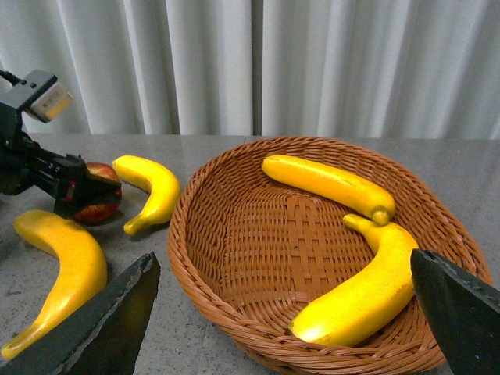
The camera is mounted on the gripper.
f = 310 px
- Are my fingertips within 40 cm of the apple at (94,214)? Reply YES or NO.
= YES
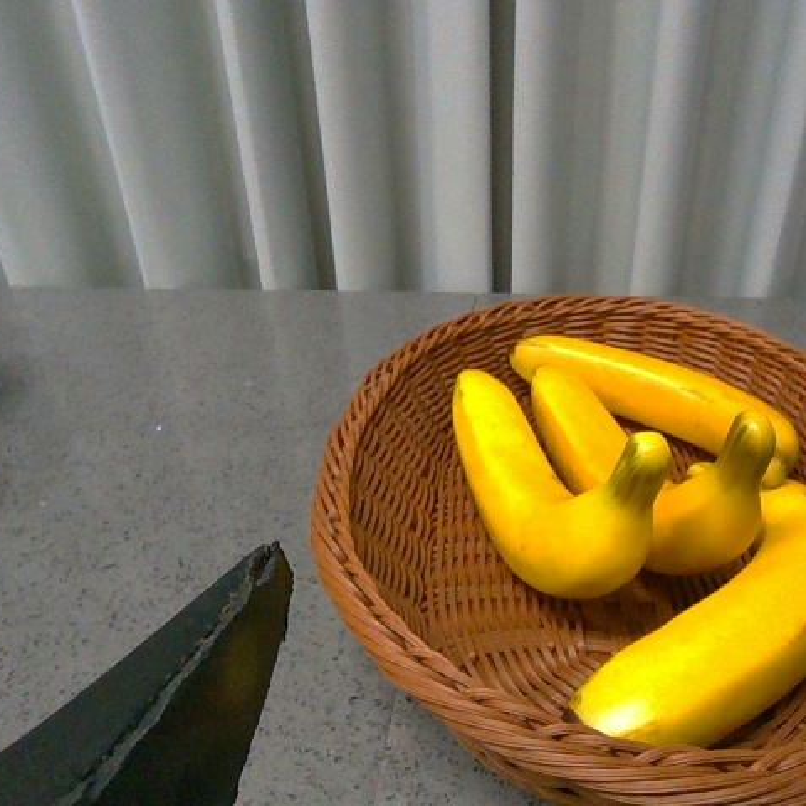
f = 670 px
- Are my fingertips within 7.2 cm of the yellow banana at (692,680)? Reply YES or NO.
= NO
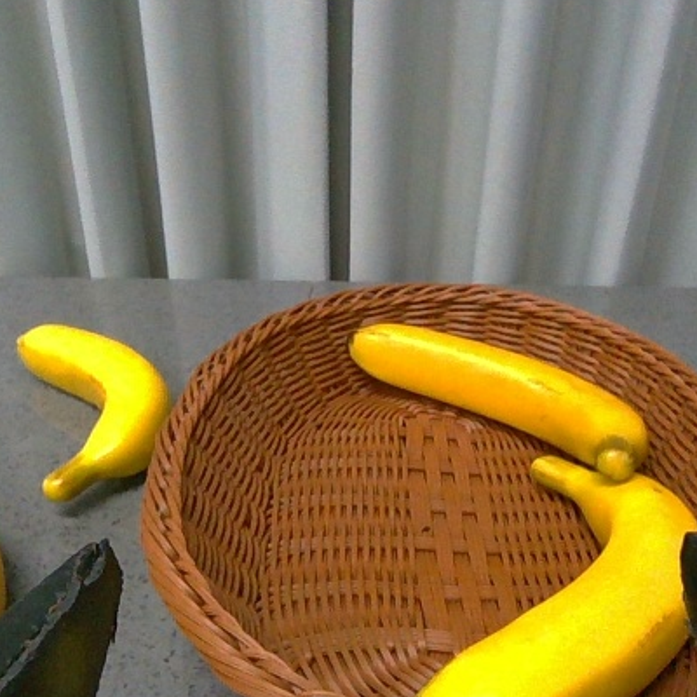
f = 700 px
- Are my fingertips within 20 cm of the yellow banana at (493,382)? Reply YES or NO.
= NO
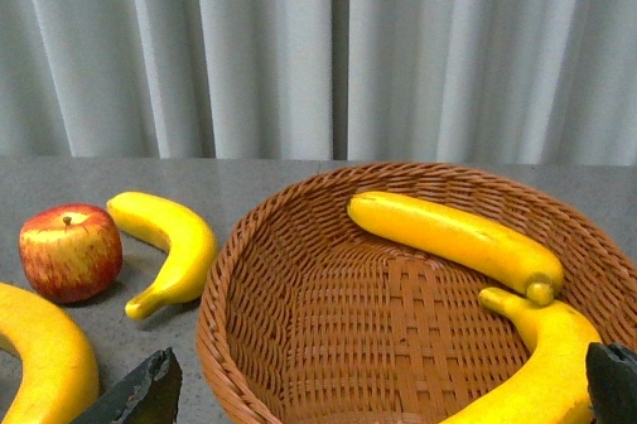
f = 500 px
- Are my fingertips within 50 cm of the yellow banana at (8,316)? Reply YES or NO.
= YES
